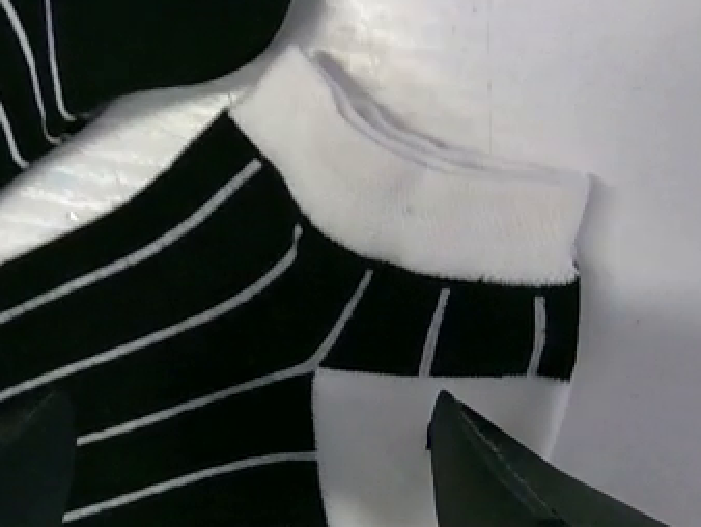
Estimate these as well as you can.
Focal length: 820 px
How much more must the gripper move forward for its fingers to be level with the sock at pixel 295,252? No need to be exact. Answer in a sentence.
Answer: The fingertips would draw level with the sock at pixel 295,252 after a forward move of 3 cm.
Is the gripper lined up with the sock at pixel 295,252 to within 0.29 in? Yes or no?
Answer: no
